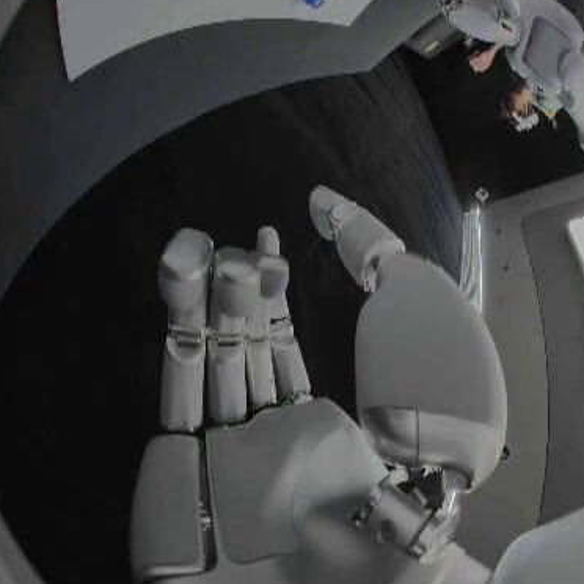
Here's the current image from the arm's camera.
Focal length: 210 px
Looking at this photo, is point x=313, y=73 farther from the camera than point x=338, y=153?
no
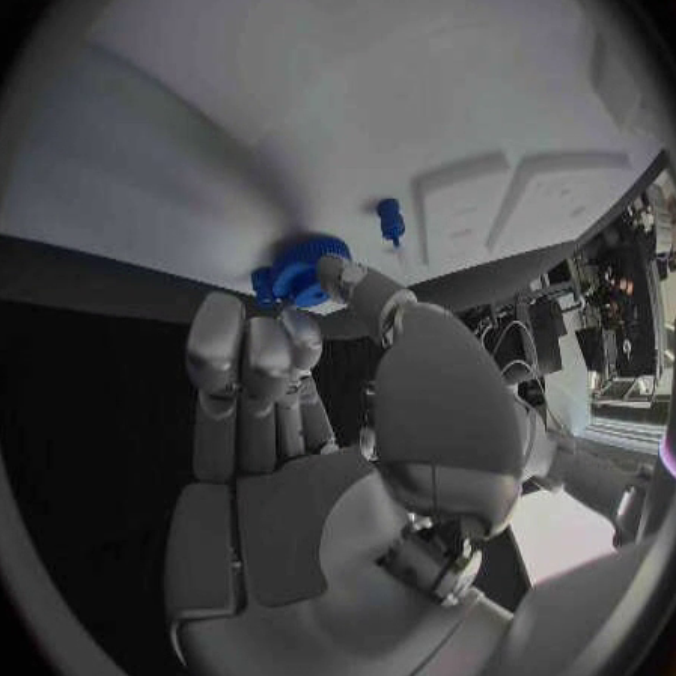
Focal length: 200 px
Looking at this photo, is point x=318, y=175 farther from the camera than point x=348, y=223?
no
